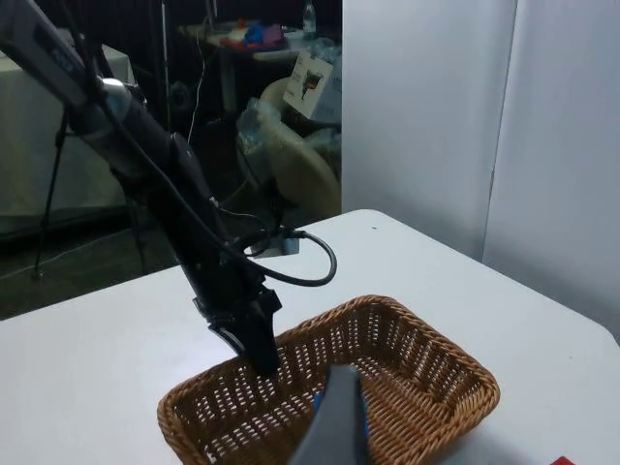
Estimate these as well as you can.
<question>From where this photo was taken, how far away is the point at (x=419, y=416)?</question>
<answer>630 mm</answer>
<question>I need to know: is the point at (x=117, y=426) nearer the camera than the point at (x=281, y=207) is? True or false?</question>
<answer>true</answer>
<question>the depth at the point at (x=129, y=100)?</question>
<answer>476 mm</answer>
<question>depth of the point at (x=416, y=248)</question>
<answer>996 mm</answer>
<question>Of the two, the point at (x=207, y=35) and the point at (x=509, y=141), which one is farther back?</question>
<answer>the point at (x=207, y=35)</answer>
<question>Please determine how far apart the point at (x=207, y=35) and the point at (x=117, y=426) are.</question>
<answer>2909 mm</answer>
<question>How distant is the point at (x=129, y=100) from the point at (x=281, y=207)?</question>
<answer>2065 mm</answer>
